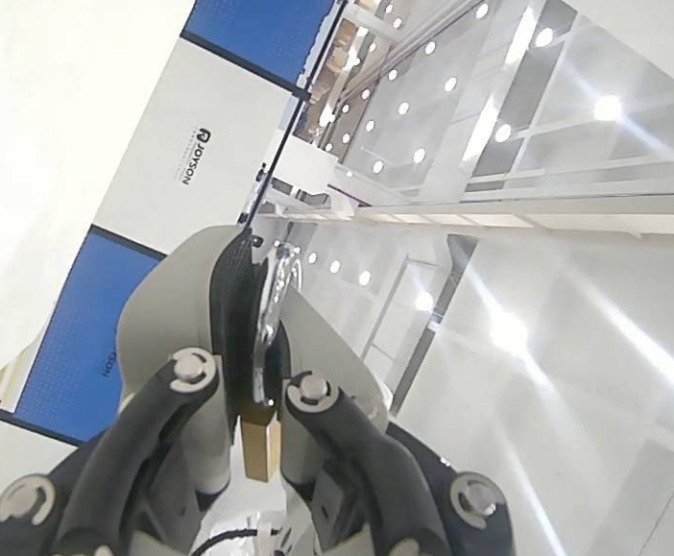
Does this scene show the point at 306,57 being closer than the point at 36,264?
No

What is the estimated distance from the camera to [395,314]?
919.9 centimetres

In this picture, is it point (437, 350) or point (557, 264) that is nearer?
point (557, 264)

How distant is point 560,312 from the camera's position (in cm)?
768.5

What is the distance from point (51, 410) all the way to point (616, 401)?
7.406 metres

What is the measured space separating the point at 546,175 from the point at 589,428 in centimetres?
379.6

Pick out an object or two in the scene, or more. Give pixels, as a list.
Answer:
- small brass padlock (261, 447)

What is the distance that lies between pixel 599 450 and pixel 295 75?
6.911 metres

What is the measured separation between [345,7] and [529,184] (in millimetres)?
5310

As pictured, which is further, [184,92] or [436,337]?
[436,337]

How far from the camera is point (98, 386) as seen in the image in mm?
3118

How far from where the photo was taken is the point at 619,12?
3.410 m

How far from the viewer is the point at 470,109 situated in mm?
8232

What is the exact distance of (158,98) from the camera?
2920 millimetres

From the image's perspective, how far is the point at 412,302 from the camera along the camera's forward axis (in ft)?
29.686

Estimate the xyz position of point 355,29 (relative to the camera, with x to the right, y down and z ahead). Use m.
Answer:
(0.419, -5.472, 10.163)

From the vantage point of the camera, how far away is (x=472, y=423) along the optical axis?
26.776 feet

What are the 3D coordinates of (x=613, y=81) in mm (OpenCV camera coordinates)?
(3847, -2742, 6832)
